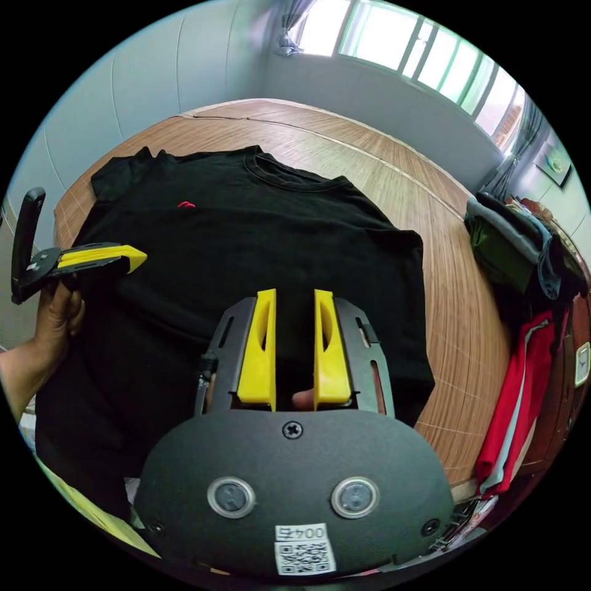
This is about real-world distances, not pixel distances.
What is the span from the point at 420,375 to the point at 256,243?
418 mm

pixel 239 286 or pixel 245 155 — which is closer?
pixel 239 286

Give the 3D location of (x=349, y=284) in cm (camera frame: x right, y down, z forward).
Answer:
(11.3, -3.2, 33.6)

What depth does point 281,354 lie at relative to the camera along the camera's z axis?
260 millimetres

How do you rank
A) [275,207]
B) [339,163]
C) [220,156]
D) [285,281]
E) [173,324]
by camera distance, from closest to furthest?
[173,324] < [285,281] < [275,207] < [220,156] < [339,163]

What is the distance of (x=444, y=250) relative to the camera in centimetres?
49.3

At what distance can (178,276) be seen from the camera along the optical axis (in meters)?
0.280

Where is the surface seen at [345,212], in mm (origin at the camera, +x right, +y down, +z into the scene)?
(144, -241, 429)

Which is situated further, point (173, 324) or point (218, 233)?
point (218, 233)

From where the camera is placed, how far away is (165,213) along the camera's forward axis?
329mm

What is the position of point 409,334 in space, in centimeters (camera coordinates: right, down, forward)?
(24.0, 7.0, 30.5)

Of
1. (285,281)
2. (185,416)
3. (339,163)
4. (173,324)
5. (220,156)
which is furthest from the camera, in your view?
(339,163)

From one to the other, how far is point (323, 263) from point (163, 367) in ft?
1.144

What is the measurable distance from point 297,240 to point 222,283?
17.7 cm

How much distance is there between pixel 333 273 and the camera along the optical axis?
34.0 cm

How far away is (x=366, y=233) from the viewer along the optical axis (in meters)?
0.407

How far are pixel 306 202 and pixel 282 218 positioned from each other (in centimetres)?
10.3

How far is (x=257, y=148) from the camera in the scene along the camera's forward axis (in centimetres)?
47.5

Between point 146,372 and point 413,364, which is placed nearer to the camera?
point 146,372

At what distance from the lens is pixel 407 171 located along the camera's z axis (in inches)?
28.38

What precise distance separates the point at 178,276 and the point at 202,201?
0.226 metres

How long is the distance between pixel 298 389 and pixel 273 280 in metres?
0.190

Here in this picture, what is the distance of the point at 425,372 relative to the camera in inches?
10.40
